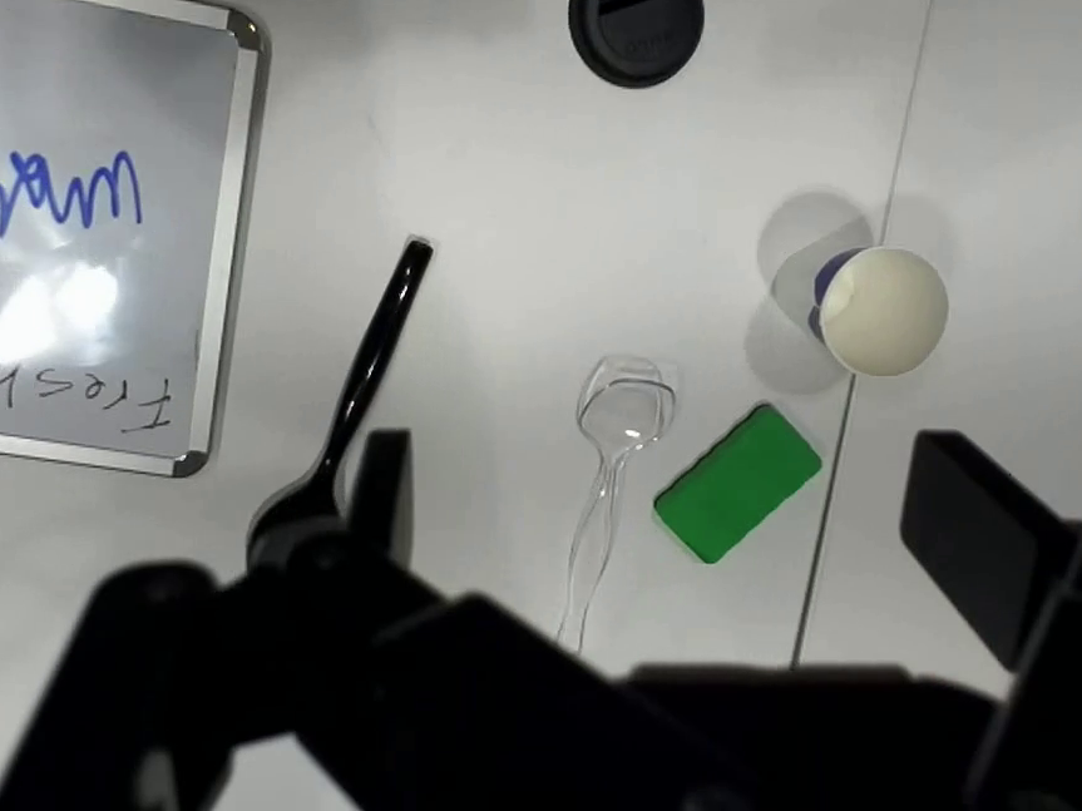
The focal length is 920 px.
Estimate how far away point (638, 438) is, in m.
0.60
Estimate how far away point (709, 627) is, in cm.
63.7
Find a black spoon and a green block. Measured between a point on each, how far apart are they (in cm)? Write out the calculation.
Black spoon: at (306, 502), depth ~ 56.8 cm
Green block: at (752, 470), depth ~ 60.2 cm
Difference across the image ~ 28.6 cm
Depth difference = 60.2 - 56.8 = 3.4 cm
Distance = sqrt(difference across the image**2 + depth difference**2) = sqrt(28.6**2 + 3.4**2) = 28.8 cm
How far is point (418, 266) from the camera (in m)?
0.55
